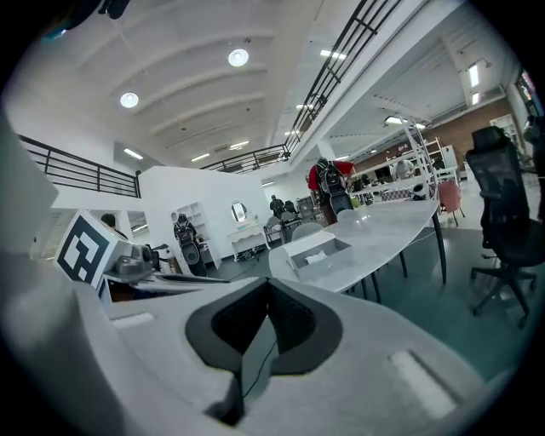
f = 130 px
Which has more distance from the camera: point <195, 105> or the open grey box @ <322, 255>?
point <195, 105>

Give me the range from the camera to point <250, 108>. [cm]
roughly 505.4 cm

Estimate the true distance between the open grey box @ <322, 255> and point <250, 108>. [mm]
roughly 7028 mm

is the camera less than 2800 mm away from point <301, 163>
nope

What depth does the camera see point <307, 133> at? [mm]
roughly 3291 mm

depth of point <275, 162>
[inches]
roughly 207.9 in

